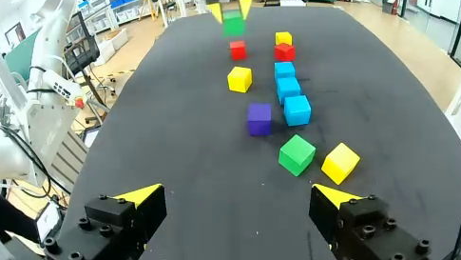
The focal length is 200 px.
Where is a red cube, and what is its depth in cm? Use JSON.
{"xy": [283, 51], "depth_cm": 37.9}
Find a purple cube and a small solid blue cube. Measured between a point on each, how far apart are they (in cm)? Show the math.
Purple cube: at (259, 114), depth ≈ 25.7 cm
Small solid blue cube: at (297, 111), depth ≈ 25.8 cm
Difference in the image plane ≈ 5.0 cm
Depth difference = 25.8 − 25.7 = 0.1 cm
Straight-line distance = √(difference in the image plane² + depth difference²) = √(5.0² + 0.1²) = 5.0 cm
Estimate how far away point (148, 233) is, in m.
0.077
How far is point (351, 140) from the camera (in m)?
0.249
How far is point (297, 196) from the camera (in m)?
0.206
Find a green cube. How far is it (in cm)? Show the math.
Pixel: (297, 154)
Opposite edges: (285, 168), (306, 142)
Apparent size = √((306 − 285)² + (168 − 142)²) = 33 px
Physical size ≈ 3.8 cm
Distance = focal length × physical size ÷ apparent size = 200 × 3.8 ÷ 33 = 23.0 cm
